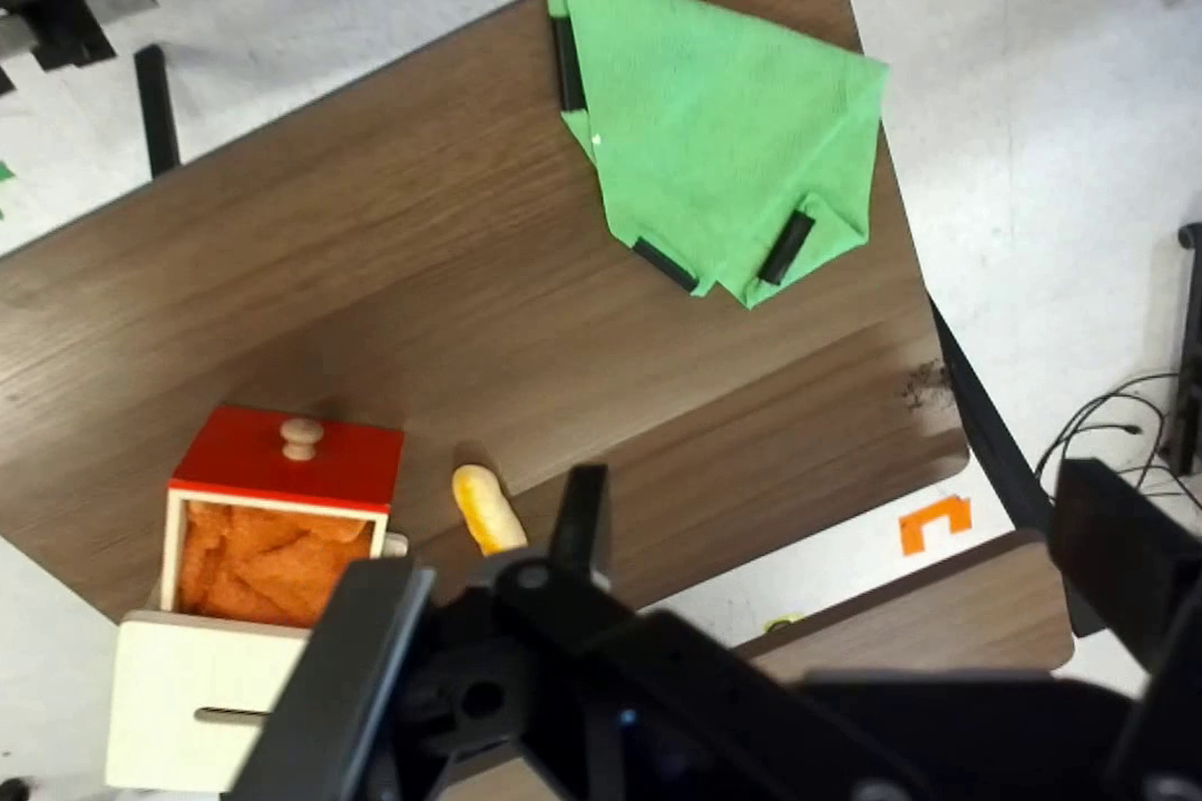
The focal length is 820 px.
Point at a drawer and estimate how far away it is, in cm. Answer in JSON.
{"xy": [285, 476], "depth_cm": 46.9}
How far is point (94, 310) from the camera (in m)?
0.469
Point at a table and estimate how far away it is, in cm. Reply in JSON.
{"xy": [408, 335], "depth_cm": 51.3}
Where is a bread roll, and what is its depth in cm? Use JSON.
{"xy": [490, 514], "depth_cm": 56.7}
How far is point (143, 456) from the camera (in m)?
0.525
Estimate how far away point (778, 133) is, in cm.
46.2
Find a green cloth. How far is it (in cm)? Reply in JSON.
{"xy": [731, 134], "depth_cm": 46.2}
